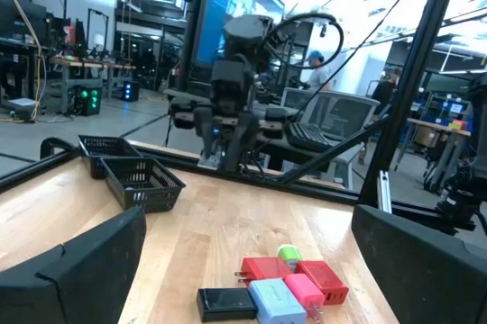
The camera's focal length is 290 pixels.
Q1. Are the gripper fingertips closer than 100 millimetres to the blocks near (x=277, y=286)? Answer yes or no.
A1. no

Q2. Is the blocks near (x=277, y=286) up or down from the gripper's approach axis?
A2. down

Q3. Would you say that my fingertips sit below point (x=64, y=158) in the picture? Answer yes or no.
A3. yes

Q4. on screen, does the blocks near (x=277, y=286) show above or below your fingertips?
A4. below

